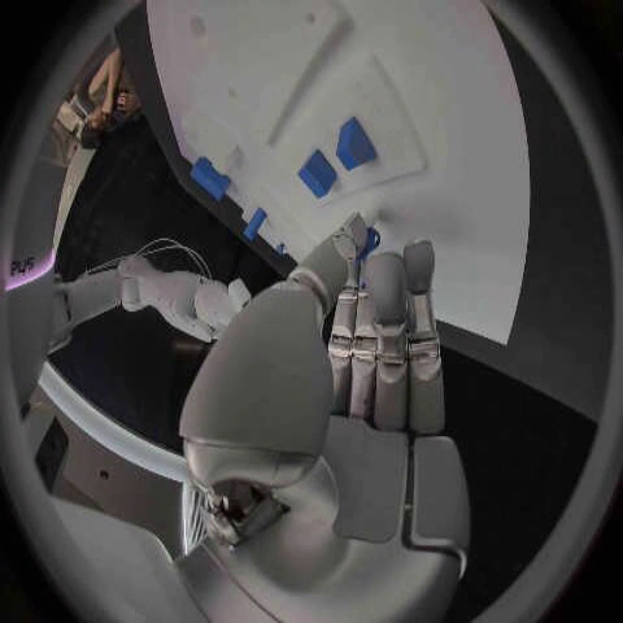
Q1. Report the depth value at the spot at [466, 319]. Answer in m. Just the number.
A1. 0.141

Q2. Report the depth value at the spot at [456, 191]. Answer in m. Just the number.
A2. 0.066

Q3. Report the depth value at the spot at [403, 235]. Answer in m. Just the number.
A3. 0.125

